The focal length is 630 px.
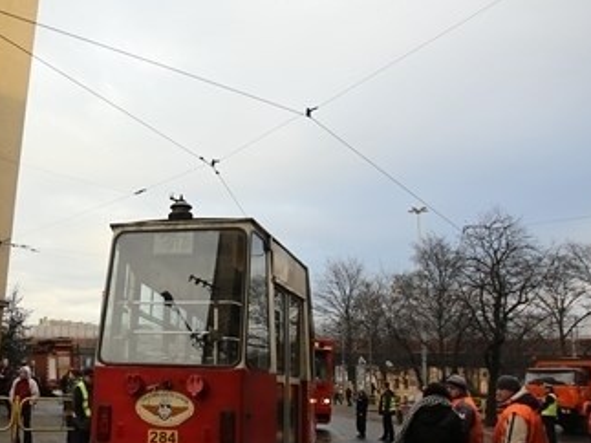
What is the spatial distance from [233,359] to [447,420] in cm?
225

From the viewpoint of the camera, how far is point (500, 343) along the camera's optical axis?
111ft

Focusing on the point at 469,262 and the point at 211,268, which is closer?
the point at 211,268

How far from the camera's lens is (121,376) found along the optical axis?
644cm

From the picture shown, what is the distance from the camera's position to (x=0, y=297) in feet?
76.4

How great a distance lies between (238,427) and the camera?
19.9 feet

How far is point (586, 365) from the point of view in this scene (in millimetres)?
29552

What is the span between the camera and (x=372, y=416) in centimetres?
3765

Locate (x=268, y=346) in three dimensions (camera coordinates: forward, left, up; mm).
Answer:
(7082, 326, -1439)

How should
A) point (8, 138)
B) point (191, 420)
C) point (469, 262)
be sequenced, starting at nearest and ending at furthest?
point (191, 420) < point (8, 138) < point (469, 262)

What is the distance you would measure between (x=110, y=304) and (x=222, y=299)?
1344 millimetres

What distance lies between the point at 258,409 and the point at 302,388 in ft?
7.99

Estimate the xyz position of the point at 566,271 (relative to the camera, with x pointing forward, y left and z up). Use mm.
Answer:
(47807, -18875, -3808)

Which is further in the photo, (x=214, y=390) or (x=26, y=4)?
(x=26, y=4)

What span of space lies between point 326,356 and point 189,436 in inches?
771

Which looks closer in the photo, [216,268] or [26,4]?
[216,268]

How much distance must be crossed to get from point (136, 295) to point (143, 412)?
1303mm

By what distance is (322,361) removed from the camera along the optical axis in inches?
988

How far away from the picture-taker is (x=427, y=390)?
6805mm

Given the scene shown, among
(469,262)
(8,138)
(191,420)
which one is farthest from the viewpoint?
(469,262)

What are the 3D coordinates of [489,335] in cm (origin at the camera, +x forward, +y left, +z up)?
(3575, -1038, -637)

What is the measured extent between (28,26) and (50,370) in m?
17.9

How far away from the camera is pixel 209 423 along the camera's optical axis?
6.08m
